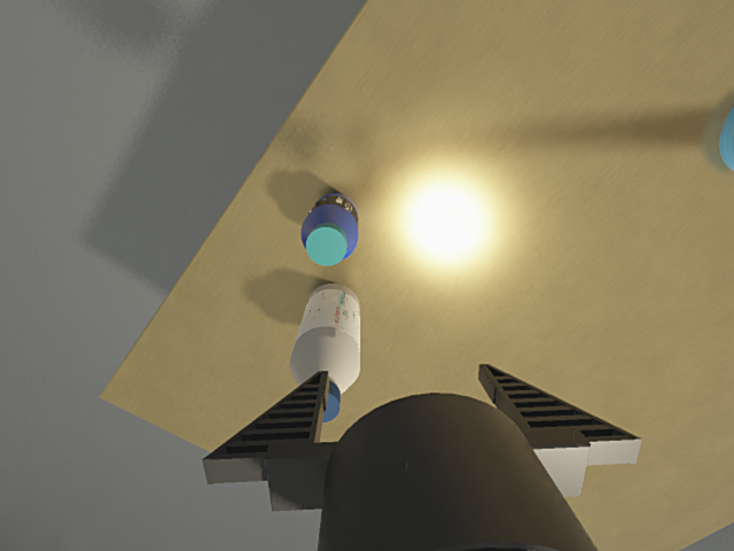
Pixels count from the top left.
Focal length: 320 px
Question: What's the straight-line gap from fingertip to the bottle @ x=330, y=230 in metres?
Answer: About 0.130 m from the bottle @ x=330, y=230.

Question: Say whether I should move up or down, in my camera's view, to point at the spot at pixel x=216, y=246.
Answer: Should be up.

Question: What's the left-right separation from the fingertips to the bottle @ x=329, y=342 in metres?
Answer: Something like 0.043 m to the left.

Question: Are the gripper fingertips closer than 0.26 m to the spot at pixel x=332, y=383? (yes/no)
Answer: Yes.

